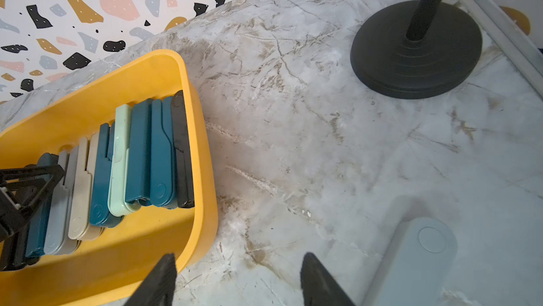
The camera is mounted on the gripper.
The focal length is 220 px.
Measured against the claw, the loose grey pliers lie right.
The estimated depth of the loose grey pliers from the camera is 16.0 cm.
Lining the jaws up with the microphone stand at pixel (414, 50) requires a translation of 17.8 cm to the right and 6.4 cm up.
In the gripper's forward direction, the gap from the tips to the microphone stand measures 17.7 cm.
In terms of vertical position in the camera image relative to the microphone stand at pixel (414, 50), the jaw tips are further down.
